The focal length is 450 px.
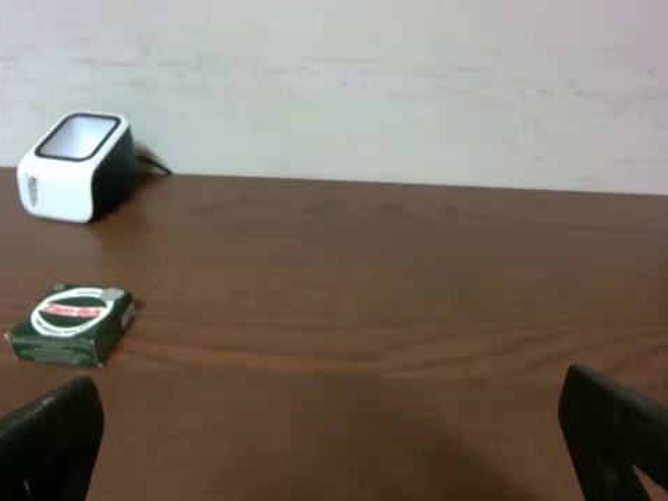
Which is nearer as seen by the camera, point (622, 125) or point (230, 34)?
point (230, 34)

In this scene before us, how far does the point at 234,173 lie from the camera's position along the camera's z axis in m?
0.610

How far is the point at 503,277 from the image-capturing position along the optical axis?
0.441 m

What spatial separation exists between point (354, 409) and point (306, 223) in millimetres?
256

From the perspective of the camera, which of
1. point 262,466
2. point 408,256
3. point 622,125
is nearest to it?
point 262,466

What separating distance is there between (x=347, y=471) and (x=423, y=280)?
0.211 metres

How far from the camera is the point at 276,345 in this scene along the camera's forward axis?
1.124 feet

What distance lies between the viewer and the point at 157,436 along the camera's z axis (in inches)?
10.65

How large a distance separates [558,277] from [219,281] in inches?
12.85

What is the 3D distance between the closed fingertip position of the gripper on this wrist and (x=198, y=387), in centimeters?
23.4

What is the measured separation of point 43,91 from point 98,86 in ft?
0.228

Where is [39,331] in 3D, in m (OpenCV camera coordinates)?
(-0.204, 0.056, 0.305)

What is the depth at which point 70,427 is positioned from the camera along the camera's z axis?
8.1 cm

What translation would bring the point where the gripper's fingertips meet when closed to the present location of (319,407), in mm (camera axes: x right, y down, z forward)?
(-7, 69, 202)

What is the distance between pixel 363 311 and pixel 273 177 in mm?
295

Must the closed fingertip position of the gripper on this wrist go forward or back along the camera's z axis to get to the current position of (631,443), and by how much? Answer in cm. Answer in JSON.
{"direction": "back", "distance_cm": 1.8}

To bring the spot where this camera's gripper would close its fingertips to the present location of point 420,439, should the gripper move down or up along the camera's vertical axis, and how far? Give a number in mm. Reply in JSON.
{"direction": "down", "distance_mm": 83}

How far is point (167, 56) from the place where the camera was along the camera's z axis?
532mm

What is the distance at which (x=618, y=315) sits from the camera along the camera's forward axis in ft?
1.321

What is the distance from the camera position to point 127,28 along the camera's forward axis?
1.689ft

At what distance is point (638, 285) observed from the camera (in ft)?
1.456

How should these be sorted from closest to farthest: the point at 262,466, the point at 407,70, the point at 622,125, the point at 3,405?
the point at 262,466, the point at 3,405, the point at 407,70, the point at 622,125

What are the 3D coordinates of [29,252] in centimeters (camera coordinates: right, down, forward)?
(-29.6, 0.2, 42.7)

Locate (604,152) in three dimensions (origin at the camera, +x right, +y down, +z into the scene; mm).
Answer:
(361, -131, 609)

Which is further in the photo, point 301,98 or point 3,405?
point 301,98

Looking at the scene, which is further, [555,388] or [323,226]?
[323,226]

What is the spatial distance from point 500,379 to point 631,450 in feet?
0.878
